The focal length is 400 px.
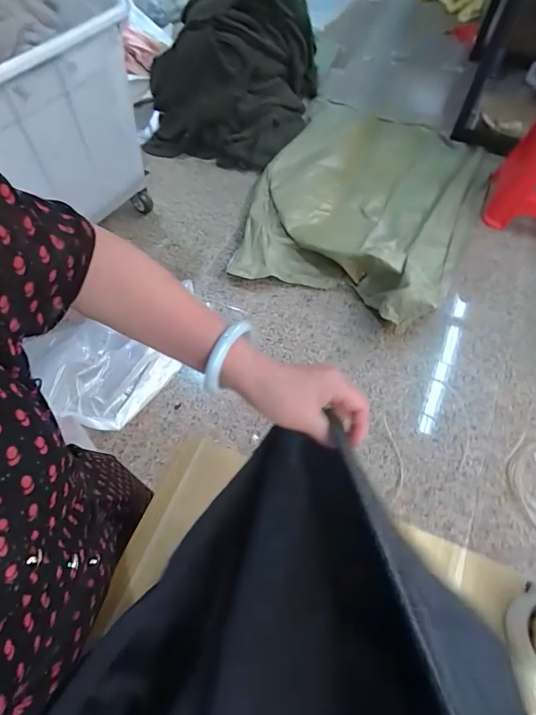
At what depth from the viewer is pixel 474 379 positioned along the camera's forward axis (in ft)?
4.618

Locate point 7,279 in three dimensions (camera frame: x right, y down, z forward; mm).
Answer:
(-167, -50, 254)

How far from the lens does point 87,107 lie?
4.256ft

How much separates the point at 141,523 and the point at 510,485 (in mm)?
1175

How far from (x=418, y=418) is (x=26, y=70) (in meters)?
1.520

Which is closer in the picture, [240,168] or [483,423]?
[483,423]

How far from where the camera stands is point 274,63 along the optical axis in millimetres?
1868

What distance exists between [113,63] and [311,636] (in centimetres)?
159.8

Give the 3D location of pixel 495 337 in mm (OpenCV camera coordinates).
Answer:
(860, -75, 1494)

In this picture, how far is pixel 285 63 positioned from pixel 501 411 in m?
1.786

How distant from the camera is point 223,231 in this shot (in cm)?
176.3

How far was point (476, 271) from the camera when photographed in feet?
5.513

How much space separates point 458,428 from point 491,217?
1.091 metres

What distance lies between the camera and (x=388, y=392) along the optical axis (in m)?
1.397

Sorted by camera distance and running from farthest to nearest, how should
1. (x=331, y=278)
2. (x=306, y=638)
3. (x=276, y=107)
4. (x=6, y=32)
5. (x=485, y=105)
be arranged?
(x=485, y=105), (x=276, y=107), (x=331, y=278), (x=6, y=32), (x=306, y=638)

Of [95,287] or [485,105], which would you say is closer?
[95,287]

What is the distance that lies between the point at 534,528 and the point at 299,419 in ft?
4.010

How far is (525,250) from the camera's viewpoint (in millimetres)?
1702

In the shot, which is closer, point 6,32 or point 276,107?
point 6,32

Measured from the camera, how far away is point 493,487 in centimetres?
123.3

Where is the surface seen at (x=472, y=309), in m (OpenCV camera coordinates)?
(0.815, -0.194, 1.576)

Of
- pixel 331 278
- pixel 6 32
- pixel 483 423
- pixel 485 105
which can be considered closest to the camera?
pixel 6 32

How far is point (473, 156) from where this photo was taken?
1.956 meters
